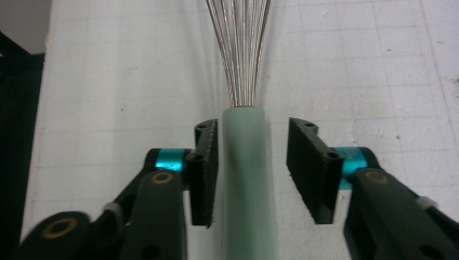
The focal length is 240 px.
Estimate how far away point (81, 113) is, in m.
0.145
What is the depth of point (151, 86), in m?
0.147
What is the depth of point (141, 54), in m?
0.152
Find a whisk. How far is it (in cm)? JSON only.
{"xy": [241, 163], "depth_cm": 9.1}
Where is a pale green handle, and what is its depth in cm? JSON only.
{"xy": [249, 237], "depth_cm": 9.0}
